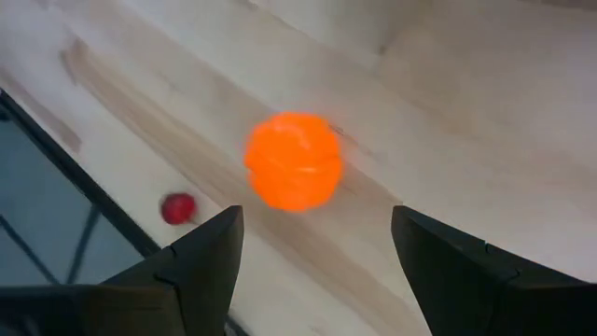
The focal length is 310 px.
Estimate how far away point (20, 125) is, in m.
0.30
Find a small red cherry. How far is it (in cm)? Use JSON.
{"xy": [177, 209], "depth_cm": 20.3}
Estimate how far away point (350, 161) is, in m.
0.17
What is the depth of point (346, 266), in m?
0.18
